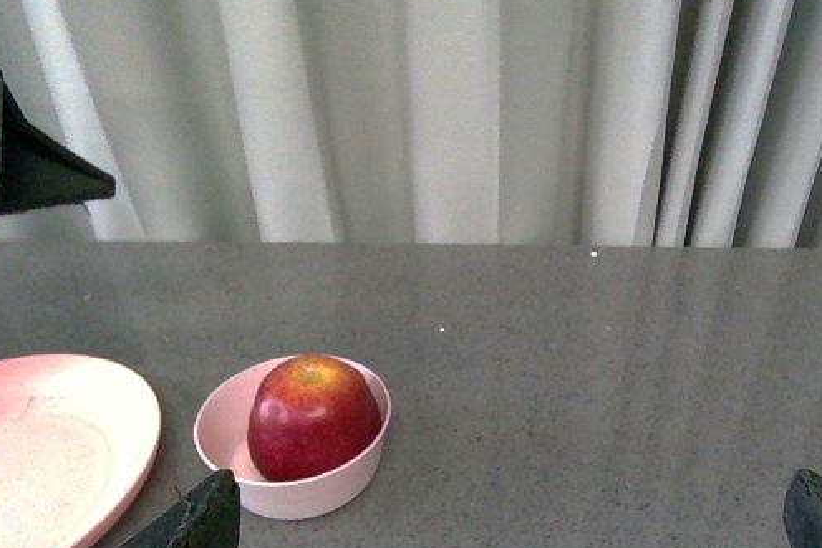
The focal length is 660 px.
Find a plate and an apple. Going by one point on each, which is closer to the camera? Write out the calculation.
Plate: pixel (43, 441), depth ≈ 45.1 cm
Apple: pixel (315, 414), depth ≈ 37.8 cm
Compare the depths: 37.8 < 45.1
Closer to the camera: apple
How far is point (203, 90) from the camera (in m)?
0.676
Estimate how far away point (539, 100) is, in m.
0.637
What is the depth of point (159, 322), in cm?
59.2
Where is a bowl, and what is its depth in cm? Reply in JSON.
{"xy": [219, 431], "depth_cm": 41.6}
